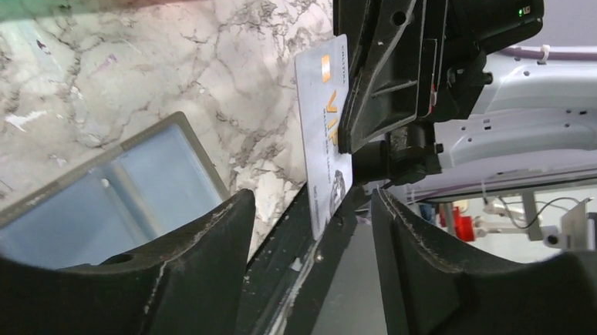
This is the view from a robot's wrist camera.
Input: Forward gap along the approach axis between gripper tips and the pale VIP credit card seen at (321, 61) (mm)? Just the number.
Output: 35
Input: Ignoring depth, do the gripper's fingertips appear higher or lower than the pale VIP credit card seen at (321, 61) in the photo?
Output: lower
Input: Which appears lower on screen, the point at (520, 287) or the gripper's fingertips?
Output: the point at (520, 287)
